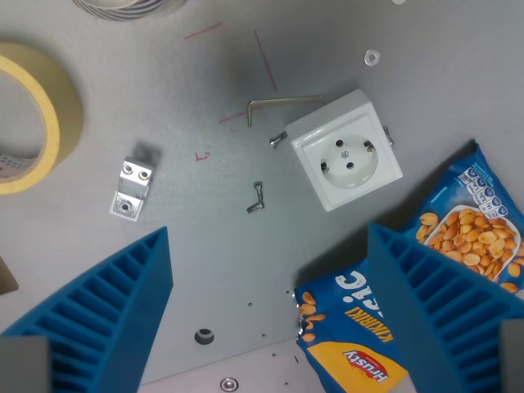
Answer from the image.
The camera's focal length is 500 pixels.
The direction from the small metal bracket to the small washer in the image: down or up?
Up.
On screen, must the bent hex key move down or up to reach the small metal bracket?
Down.
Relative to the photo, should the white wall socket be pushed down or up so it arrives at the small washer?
Up.
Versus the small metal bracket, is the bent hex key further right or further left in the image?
Right.
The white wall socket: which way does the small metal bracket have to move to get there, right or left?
Right.
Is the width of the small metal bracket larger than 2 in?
No.
